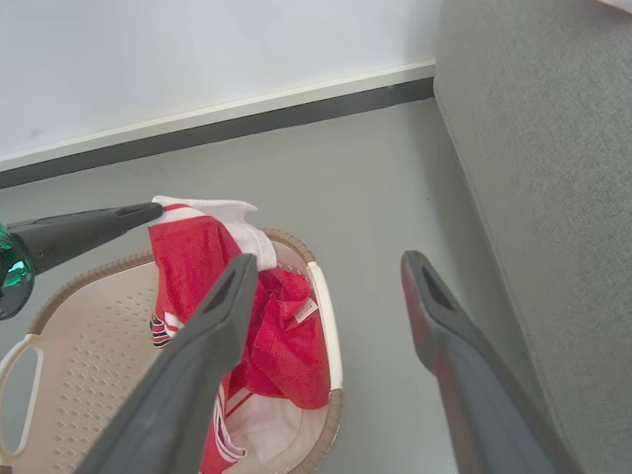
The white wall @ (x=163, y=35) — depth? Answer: Approx. 55.3 centimetres
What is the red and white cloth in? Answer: A beige basket.
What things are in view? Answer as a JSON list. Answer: ["basket", "red and white cloth", "gripper fingers", "dark pointed tool", "floor", "wall", "baseboard", "grey fabric-covered surface"]
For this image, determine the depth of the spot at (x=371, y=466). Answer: Approx. 37.0 centimetres
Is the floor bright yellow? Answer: No, it's grey.
